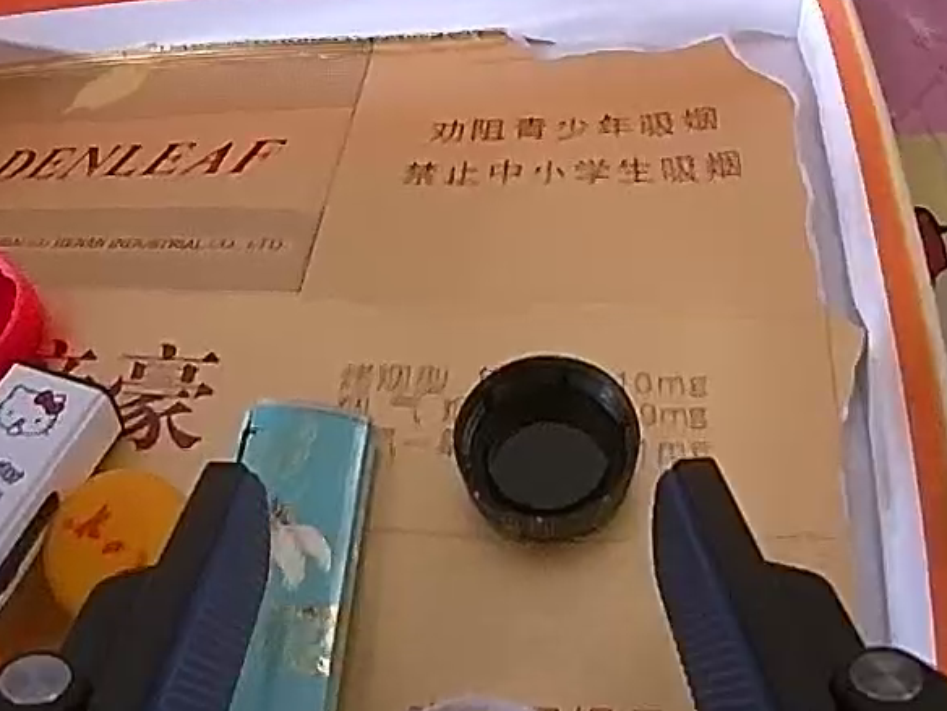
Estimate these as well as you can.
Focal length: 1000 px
In this picture, the teal box at pixel (281, 637) is positioned, with respect to the black cap at pixel (545, 445), to the left.
Horizontal move in the image needed to bring the yellow ball at pixel (99, 534) to the black cap at pixel (545, 445): right.
Vertical direction in the photo, the tray at pixel (869, 133) to the black cap at pixel (545, 445): down.
